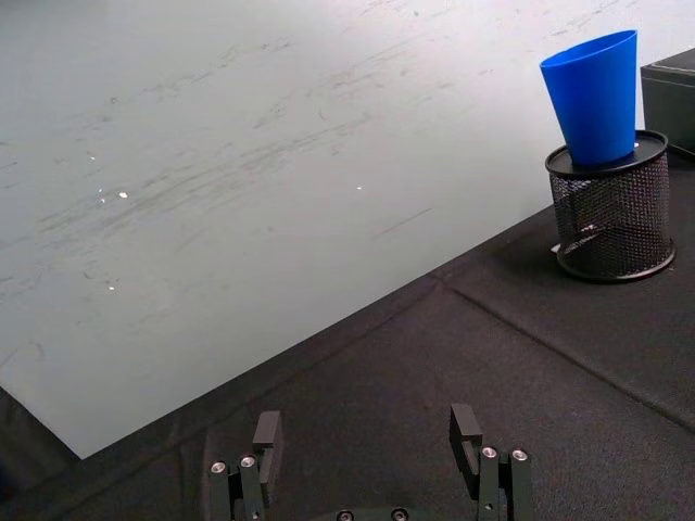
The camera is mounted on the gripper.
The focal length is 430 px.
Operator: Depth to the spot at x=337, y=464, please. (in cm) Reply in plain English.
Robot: The z-distance from the camera to the spot at x=337, y=464 is 29.3 centimeters.
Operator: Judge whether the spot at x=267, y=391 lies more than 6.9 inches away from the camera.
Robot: Yes.
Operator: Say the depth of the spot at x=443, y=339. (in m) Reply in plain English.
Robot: Relative to the camera, the spot at x=443, y=339 sits at a depth of 0.366 meters.
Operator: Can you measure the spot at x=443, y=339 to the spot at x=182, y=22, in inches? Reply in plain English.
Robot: A straight line from the spot at x=443, y=339 to the spot at x=182, y=22 would be 20.5 inches long.
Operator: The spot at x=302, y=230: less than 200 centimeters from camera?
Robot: Yes.
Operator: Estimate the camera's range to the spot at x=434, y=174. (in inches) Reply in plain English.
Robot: From the viewpoint of this photo, the spot at x=434, y=174 is 29.0 inches away.
